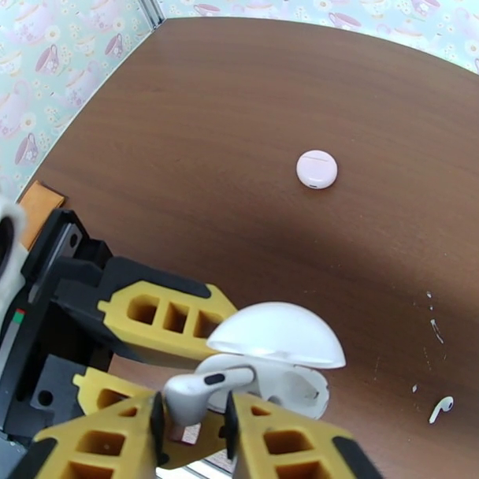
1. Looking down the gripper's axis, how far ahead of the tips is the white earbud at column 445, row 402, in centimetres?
Around 6.5cm
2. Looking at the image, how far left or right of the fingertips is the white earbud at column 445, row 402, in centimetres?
Right: 24.1cm
